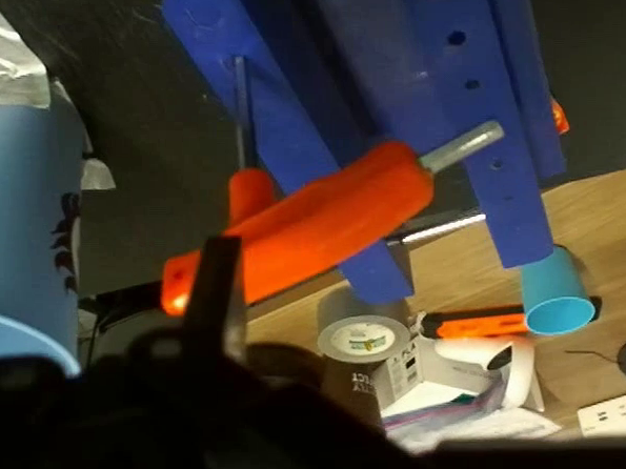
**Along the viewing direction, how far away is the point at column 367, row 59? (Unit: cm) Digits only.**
35

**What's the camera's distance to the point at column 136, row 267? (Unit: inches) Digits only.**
19

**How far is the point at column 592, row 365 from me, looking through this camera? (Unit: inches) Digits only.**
43

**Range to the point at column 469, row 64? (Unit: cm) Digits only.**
25

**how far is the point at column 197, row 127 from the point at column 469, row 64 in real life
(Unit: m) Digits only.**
0.17

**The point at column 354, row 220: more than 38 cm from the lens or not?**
no

